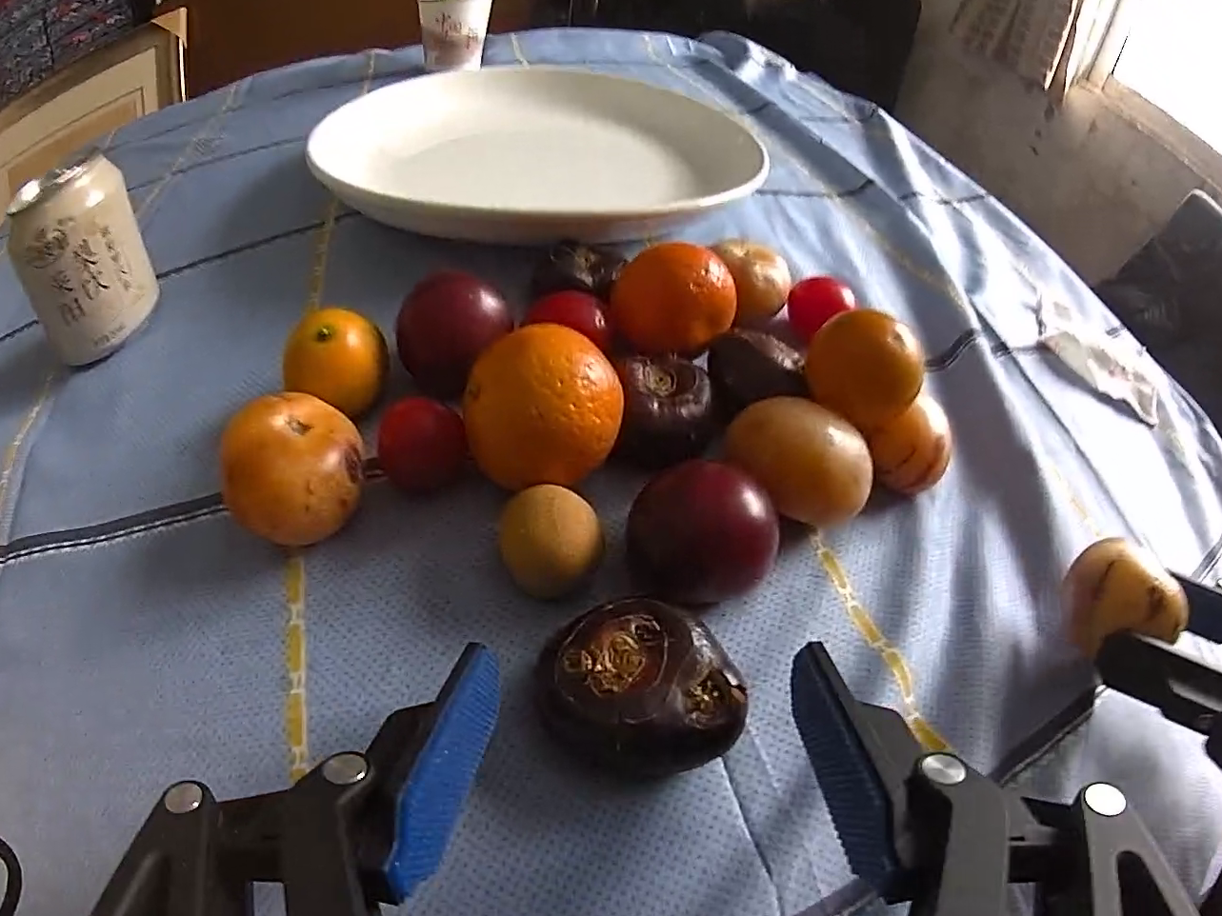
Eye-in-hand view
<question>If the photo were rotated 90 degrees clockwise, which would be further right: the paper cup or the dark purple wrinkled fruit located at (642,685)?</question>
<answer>The paper cup.</answer>
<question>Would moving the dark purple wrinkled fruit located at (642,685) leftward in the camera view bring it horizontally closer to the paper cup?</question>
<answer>Yes.</answer>
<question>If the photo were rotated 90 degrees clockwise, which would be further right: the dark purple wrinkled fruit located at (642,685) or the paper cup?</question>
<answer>The paper cup.</answer>
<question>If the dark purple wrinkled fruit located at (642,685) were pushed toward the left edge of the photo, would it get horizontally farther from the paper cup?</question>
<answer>No.</answer>
